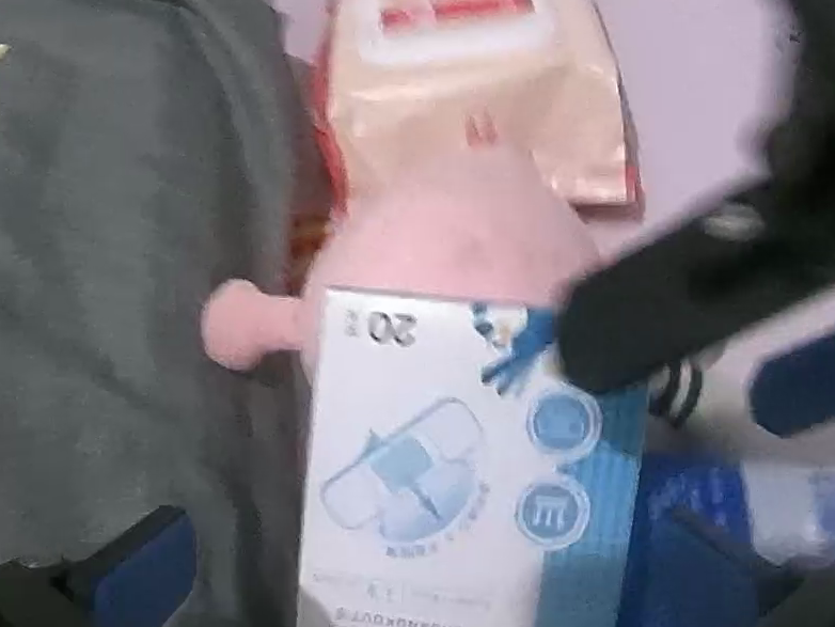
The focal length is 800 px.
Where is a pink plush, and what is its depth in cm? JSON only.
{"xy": [471, 226], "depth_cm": 20.6}
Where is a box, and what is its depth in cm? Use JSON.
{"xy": [471, 487], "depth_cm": 16.8}
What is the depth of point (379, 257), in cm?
20.5
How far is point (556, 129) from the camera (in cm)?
27.5
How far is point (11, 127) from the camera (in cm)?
25.6
